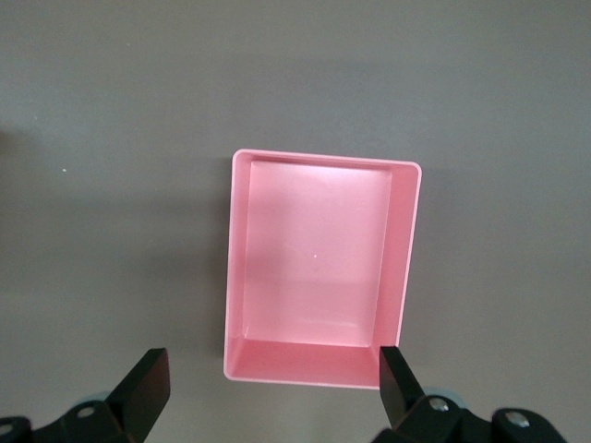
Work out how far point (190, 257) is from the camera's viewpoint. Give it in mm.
574 millimeters
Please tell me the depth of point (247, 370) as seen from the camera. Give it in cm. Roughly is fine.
52 centimeters
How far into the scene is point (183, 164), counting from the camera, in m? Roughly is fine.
0.55 meters
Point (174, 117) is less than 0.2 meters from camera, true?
No
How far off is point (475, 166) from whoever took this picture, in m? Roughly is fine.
0.55 meters
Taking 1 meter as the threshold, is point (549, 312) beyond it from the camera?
No
